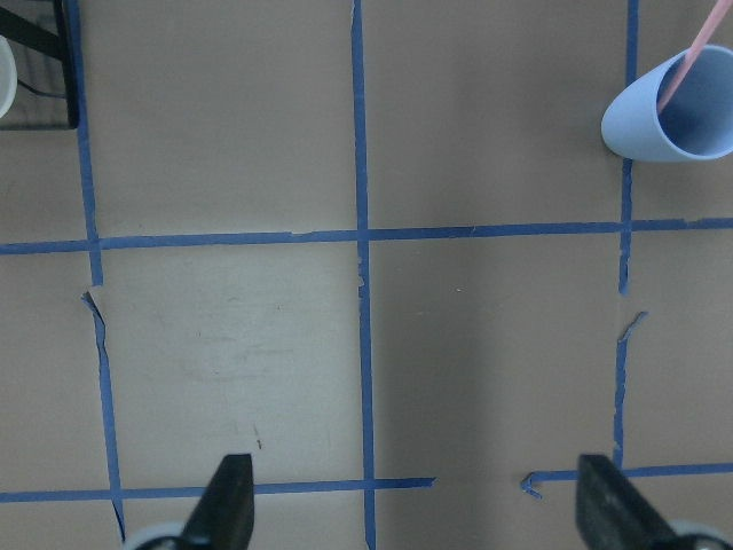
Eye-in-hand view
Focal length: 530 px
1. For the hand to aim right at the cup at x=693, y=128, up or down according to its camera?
up
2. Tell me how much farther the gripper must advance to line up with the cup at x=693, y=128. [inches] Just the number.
11.6
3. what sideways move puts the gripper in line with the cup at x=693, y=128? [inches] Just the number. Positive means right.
9.9
